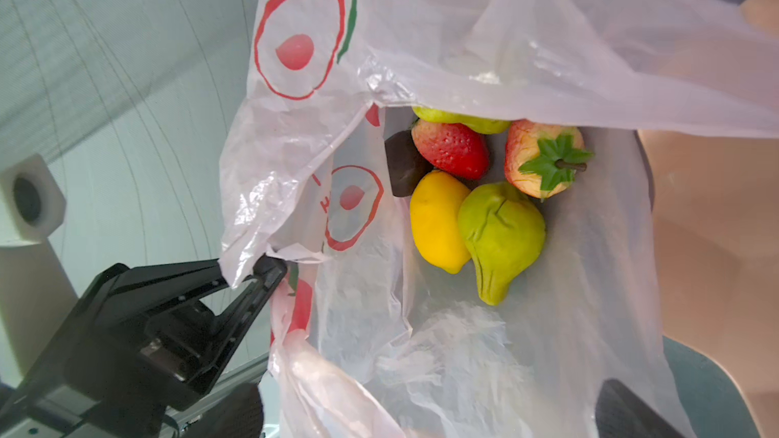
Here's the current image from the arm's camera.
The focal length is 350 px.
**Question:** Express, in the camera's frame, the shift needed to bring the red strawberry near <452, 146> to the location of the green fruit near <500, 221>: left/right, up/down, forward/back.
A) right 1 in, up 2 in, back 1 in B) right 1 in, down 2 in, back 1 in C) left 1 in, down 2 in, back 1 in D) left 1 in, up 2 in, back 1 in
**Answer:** B) right 1 in, down 2 in, back 1 in

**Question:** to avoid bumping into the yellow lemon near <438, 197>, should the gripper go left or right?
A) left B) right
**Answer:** A) left

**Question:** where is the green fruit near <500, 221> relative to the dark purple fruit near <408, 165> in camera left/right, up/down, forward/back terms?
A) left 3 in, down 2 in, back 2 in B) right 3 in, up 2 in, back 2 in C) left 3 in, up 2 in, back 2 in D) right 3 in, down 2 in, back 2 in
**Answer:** D) right 3 in, down 2 in, back 2 in

